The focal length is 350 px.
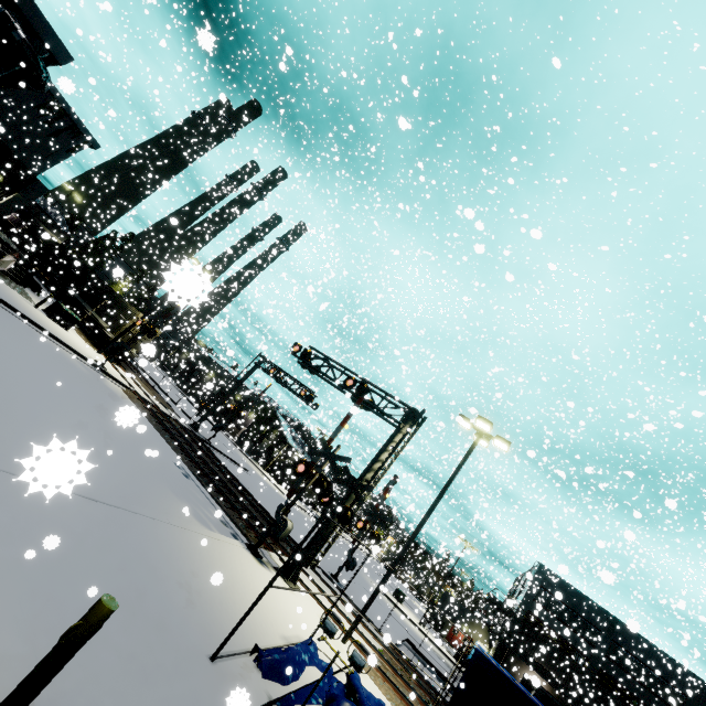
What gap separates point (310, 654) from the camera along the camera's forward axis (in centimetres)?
934

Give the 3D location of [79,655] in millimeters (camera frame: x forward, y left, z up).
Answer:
(4293, 3320, -3683)

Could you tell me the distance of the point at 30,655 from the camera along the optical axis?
3838 millimetres

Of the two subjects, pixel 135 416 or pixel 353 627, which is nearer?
pixel 135 416

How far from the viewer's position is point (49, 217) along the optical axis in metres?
75.9

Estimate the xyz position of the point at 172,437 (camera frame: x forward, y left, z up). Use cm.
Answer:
(2092, 1069, -500)

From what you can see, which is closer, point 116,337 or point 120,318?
point 116,337

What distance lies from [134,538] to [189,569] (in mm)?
1583

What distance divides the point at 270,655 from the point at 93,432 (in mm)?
9290

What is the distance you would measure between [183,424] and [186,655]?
25390 millimetres

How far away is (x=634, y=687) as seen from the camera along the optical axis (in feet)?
124

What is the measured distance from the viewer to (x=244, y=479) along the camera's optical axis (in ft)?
103

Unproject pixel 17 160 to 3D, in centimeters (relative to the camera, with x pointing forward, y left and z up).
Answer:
(2816, 2679, 1535)

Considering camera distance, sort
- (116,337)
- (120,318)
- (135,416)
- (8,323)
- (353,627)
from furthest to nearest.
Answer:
(120,318) → (116,337) → (8,323) → (353,627) → (135,416)

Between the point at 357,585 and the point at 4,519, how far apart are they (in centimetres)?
2804

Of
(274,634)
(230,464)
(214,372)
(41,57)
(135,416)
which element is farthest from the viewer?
(214,372)

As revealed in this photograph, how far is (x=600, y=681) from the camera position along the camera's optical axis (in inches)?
1522

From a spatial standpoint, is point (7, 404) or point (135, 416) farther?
point (7, 404)

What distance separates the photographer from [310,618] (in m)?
12.2

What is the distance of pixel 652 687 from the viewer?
3762cm

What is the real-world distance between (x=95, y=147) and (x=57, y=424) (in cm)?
4791

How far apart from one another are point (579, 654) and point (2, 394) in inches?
2257

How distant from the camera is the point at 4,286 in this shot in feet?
66.2
